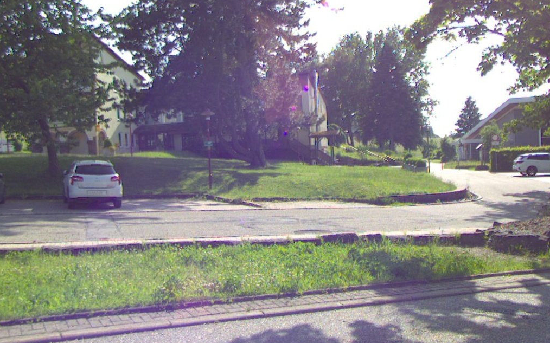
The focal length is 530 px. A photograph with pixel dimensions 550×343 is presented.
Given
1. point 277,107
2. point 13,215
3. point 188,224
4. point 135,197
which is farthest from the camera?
point 277,107

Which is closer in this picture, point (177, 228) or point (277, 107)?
point (177, 228)

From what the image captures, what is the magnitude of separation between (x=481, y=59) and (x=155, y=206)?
36.8 ft

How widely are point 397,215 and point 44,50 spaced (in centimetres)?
1637

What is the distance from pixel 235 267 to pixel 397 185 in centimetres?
1641

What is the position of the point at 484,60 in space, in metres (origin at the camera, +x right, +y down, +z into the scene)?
(3.89, -1.98, 10.05)

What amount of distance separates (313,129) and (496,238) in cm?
5067

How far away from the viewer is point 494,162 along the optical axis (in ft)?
155

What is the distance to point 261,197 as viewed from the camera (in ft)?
71.4

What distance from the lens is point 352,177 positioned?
79.2 ft

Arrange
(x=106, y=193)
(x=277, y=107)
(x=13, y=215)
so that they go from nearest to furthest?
(x=13, y=215) < (x=106, y=193) < (x=277, y=107)

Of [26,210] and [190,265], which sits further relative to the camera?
[26,210]

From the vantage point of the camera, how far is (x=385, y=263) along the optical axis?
752cm

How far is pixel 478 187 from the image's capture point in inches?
1042

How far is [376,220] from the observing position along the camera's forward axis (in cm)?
1487

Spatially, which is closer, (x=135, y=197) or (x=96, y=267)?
(x=96, y=267)

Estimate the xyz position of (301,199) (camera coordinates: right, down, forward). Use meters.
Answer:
(1.05, 1.06, 21.42)

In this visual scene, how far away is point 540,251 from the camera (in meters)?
9.51

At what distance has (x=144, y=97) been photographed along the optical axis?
99.7 feet

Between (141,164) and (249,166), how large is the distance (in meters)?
6.27

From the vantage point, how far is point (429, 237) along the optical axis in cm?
1002

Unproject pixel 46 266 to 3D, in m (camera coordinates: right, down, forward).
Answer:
(-2.97, 1.19, 6.85)

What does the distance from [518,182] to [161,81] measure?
65.1 feet
